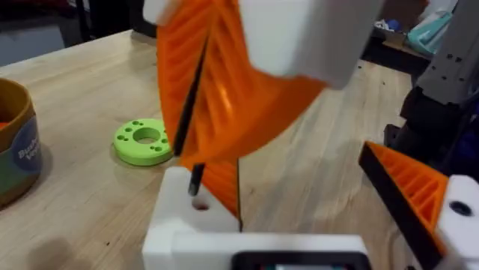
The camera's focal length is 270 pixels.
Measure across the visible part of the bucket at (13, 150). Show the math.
Physical size ≈ 12.4 cm
Edge pixels: (21, 85), (21, 196)
Apparent size = 196 − 85 = 111 px
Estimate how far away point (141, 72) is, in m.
0.585
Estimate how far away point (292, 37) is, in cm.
7.2
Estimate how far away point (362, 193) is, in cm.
40.5
